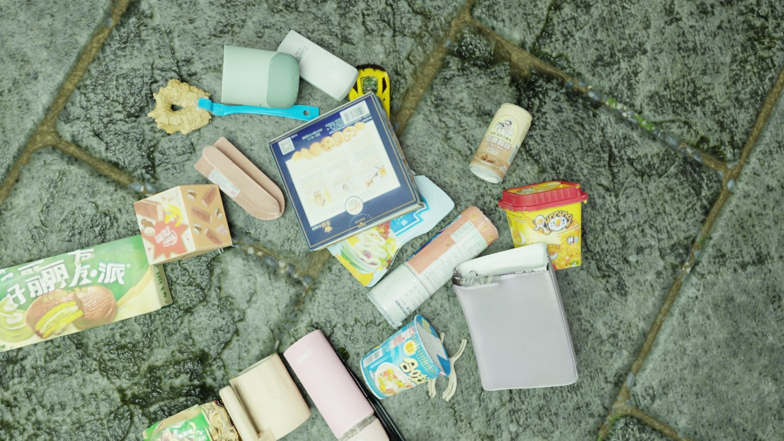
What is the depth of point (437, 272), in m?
0.83
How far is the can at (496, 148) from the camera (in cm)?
88.6
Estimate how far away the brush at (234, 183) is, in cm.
84.2
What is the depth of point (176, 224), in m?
0.77
